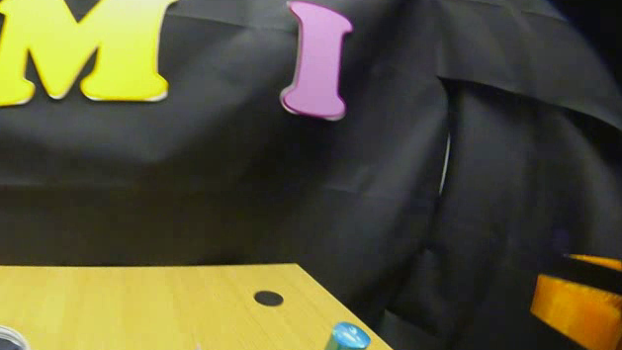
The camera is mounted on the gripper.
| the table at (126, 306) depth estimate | 35.5 centimetres |
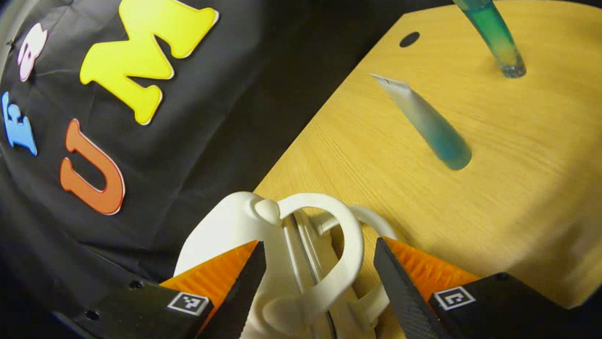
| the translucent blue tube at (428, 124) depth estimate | 15.5 centimetres |
